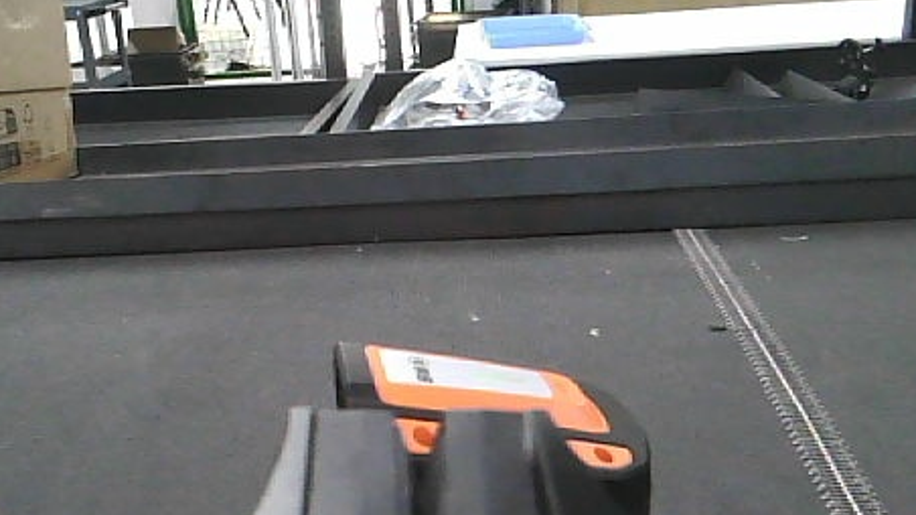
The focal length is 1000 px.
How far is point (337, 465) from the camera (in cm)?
10.3
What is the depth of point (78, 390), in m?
0.707
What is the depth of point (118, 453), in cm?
62.5
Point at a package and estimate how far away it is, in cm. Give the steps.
Position in the image: (456, 92)
Opposite edges: (396, 97), (554, 87)
Span in pixels = √((554 - 396)² + (97 - 87)²) = 158 px
Actual span ≈ 26.0 cm
Depth = focal length · actual span / span in pixels = 1000 · 26.0 / 158 = 164.6 cm
